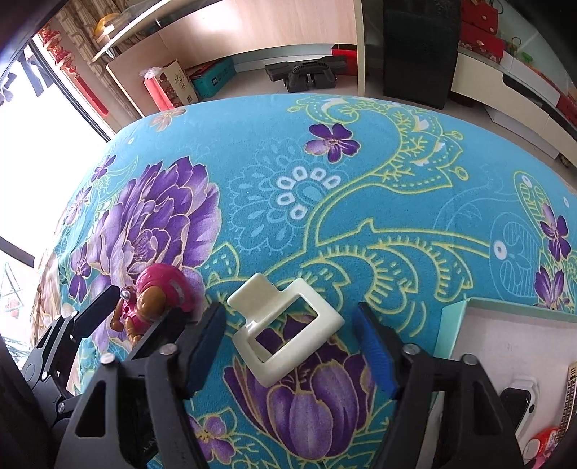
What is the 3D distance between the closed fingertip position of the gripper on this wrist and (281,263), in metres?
0.03

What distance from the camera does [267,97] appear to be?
0.21 m

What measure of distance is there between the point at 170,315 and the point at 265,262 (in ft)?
0.23

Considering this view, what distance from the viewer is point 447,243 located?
117 millimetres

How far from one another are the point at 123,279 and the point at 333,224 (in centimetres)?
18.9

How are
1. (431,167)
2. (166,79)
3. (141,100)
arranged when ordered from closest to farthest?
(431,167) → (166,79) → (141,100)

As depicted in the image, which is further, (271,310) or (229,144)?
(229,144)

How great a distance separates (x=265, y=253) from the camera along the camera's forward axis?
0.465ft

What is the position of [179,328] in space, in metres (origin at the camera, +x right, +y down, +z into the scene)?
(-0.068, 0.050, 0.121)

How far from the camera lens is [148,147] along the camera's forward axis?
0.774 feet

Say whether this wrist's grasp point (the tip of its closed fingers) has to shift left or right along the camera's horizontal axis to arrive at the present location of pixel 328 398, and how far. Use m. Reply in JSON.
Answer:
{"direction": "right", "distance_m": 0.023}

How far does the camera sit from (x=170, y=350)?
7.3 centimetres

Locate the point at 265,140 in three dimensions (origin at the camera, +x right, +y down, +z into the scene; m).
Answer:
(-0.019, -0.095, 0.179)

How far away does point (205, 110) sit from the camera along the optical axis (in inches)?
9.34

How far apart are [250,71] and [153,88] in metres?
0.68

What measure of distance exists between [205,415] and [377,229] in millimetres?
168

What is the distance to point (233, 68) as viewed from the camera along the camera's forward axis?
1.14 metres

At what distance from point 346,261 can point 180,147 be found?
216 millimetres

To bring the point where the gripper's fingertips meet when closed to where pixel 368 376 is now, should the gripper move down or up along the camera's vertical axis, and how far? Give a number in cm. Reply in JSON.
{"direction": "down", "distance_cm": 3.7}

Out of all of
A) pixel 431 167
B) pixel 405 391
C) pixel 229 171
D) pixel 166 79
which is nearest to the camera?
pixel 405 391

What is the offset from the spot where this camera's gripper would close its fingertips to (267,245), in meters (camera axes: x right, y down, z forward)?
(-0.014, -0.038, 0.014)

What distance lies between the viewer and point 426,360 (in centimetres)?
6.3

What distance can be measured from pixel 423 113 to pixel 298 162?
143 millimetres

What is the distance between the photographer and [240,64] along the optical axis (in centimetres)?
112.7

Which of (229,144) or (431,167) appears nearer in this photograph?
(431,167)

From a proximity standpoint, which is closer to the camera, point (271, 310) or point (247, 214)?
point (271, 310)

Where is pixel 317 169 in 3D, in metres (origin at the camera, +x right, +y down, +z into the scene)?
(0.022, -0.058, 0.155)
